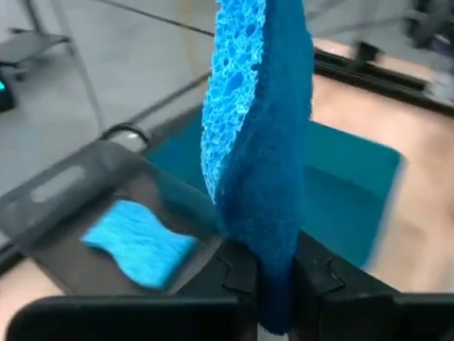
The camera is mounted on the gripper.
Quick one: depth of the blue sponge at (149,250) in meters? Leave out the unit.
0.313

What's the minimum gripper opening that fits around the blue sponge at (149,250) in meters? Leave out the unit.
0.063

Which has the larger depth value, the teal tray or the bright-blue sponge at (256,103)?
teal tray

